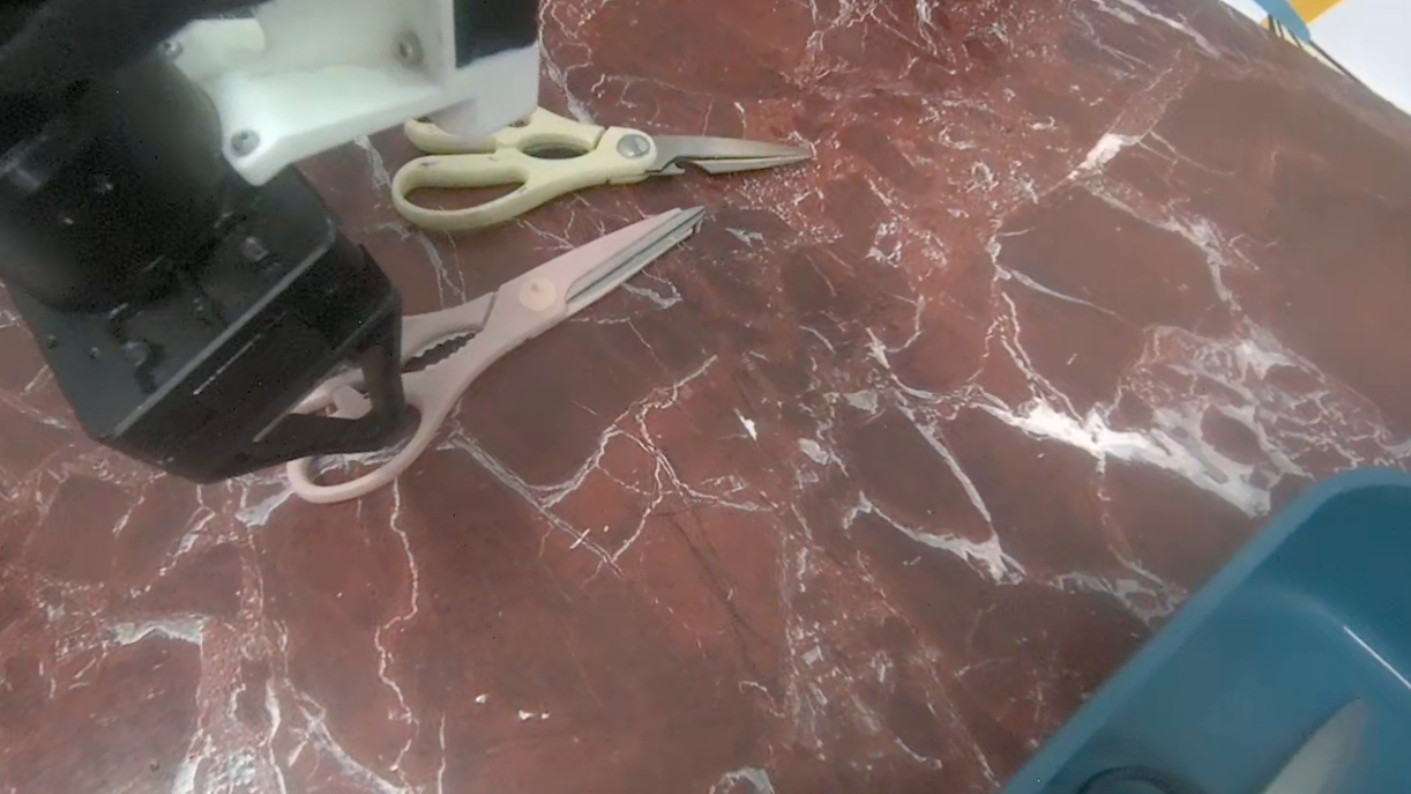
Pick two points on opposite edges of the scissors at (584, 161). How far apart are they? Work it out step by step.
Actual span ≈ 18.5 cm
Opposite edges: (393, 180), (785, 143)
Span in the image = √((785 - 393)² + (180 - 143)²) = 394 px
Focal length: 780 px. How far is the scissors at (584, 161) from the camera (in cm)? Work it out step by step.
Distance from the camera = focal length × actual span / span in the image = 780 × 18.5 / 394 = 36.6 cm
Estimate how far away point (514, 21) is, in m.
0.207
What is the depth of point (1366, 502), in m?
0.240
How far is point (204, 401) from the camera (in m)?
0.171
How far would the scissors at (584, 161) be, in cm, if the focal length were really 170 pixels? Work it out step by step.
Distance from the camera = focal length × actual span / span in the image = 170 × 18.5 / 394 = 8.0 cm
